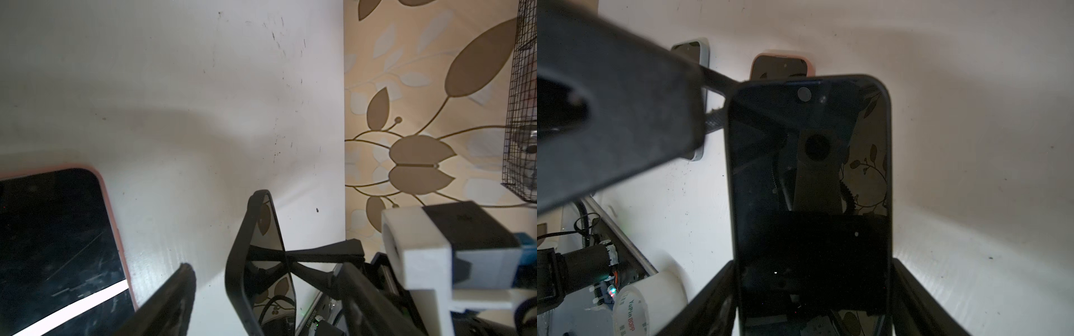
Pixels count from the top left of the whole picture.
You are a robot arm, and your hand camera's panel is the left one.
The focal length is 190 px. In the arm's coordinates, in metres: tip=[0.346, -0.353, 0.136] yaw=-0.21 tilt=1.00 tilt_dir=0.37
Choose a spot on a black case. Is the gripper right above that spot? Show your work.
Black case: pixel (236, 279)
Where the gripper would land: (247, 268)
Gap right in the image ≈ -0.010 m
Gap up in the image ≈ 0.000 m
Image right, in the arm's axes = (cos(yaw), sin(yaw)) = (cos(-0.21), sin(-0.21)) = (0.978, -0.208)
Image up, in the arm's axes = (-sin(yaw), cos(yaw)) = (0.208, 0.978)
Move = gap right · image right + gap up · image up = -0.010 · (0.978, -0.208) + 0.000 · (0.208, 0.978) = (-0.010, 0.002) m
New position = tip + move = (0.346, -0.353) + (-0.010, 0.002) = (0.336, -0.351) m
Length of the move = √((-0.010)² + 0.002²) = 0.010 m
Lined up (within 0.02 m)? 0.010 < 0.02, so yes
